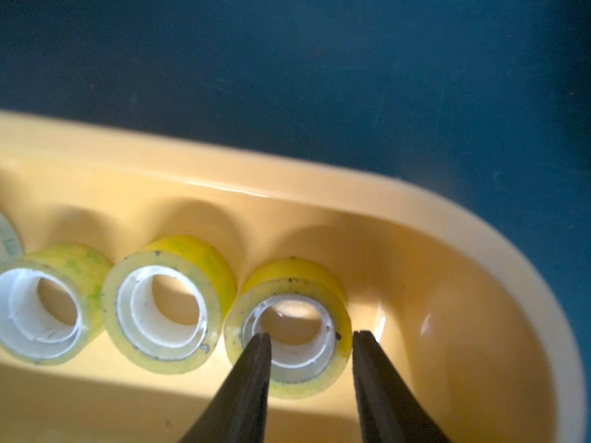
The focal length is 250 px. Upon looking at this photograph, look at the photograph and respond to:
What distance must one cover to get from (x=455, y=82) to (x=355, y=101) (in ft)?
0.13

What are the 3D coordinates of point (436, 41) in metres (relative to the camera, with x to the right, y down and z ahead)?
(0.053, -0.063, 0.089)

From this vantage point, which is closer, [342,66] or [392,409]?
[392,409]

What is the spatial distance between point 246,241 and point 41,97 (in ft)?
0.31

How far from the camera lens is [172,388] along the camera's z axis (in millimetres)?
125

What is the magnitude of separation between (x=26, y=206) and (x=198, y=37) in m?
0.10

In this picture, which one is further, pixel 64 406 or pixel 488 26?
pixel 64 406

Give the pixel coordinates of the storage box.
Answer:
[335,181]

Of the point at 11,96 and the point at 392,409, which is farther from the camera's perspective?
the point at 11,96

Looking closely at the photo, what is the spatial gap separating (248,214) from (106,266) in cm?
6.5

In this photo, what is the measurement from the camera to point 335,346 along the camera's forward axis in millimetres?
91

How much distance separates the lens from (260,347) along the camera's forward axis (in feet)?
0.28

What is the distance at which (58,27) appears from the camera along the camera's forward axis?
3.71 inches

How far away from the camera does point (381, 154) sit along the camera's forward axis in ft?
0.32

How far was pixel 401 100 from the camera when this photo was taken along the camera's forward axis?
9.4cm

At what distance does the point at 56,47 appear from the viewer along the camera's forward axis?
9.5cm

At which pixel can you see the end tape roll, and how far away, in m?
(289, 325), 0.108 m

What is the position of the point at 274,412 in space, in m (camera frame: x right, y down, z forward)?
(-0.010, 0.087, 0.124)

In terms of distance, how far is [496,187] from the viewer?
9.8 centimetres
